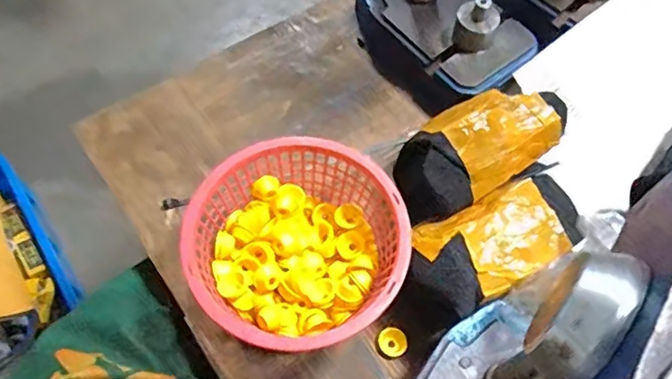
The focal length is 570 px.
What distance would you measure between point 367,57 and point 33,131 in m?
1.246

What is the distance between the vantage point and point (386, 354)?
50.0 cm

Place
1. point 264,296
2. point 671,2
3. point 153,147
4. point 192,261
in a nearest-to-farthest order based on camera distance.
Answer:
point 192,261 < point 264,296 < point 153,147 < point 671,2

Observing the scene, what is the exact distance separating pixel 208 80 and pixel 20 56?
3.260ft

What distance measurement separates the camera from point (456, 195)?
50.2 centimetres

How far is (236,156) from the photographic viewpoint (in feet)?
1.541

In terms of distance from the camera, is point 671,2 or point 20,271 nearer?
point 671,2

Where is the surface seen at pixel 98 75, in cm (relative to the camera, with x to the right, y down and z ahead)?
(-61.5, -29.5, 147.8)

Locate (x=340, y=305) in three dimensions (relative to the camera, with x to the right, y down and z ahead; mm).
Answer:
(3, 95, 471)

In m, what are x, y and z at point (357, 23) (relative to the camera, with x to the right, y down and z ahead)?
(0.026, -0.199, 0.681)

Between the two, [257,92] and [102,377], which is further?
[257,92]

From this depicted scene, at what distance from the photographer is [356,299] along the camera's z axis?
0.468 meters

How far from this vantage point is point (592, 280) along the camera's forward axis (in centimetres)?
16.8

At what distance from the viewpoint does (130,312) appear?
52.8 cm

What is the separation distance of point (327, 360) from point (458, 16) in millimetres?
367

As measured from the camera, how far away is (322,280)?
489 millimetres

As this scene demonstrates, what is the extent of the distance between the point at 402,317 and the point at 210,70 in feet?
1.131

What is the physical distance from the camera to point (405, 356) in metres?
0.505

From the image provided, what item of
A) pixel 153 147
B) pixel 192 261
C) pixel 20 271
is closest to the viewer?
pixel 192 261

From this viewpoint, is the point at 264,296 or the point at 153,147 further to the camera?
the point at 153,147

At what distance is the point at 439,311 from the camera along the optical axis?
509mm

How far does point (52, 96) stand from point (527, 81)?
1.283m

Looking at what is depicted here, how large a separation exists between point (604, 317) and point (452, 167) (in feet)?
1.116
